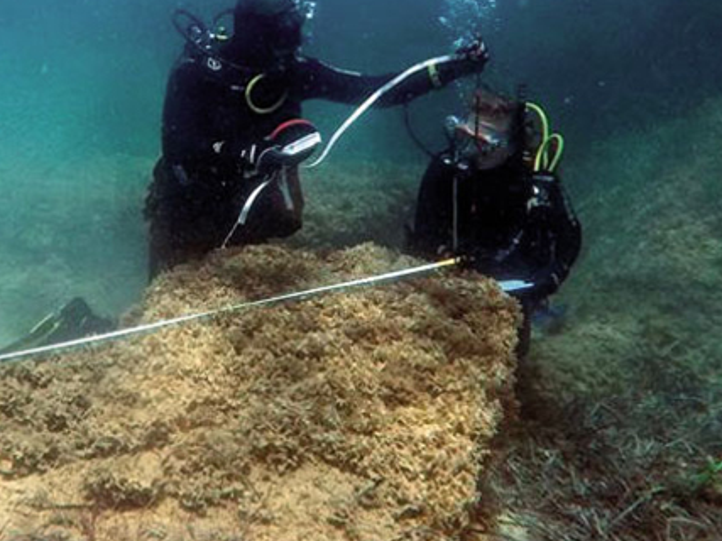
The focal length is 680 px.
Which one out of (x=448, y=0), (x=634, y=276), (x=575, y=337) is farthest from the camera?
(x=448, y=0)

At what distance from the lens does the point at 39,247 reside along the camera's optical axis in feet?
32.8

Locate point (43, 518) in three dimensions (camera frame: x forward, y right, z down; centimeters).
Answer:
(186, -92, 72)

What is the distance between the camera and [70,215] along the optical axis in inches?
433

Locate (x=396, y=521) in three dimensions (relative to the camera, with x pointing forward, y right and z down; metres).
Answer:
(2.05, 0.07, 0.71)

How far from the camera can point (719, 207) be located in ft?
29.0

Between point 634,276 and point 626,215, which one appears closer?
point 634,276

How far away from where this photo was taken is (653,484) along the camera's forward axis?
3859 millimetres

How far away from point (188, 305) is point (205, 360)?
438 millimetres

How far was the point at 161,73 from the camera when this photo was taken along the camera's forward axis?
106ft

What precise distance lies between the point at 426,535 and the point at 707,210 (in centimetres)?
787

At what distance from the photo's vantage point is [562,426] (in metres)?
4.55

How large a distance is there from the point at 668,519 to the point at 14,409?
9.78ft

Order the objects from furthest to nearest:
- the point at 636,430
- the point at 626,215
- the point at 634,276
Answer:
the point at 626,215 → the point at 634,276 → the point at 636,430

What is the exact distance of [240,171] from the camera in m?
4.47

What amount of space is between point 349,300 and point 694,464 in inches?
99.9

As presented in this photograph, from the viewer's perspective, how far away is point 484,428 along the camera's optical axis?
2369 millimetres

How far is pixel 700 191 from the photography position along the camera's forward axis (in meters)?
9.26

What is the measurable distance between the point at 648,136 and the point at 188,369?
10.6 meters

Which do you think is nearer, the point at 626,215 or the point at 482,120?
the point at 482,120

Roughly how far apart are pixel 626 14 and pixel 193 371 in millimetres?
15006

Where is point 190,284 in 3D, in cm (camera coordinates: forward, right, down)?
(303, -80, 7)

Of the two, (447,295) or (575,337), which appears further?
(575,337)
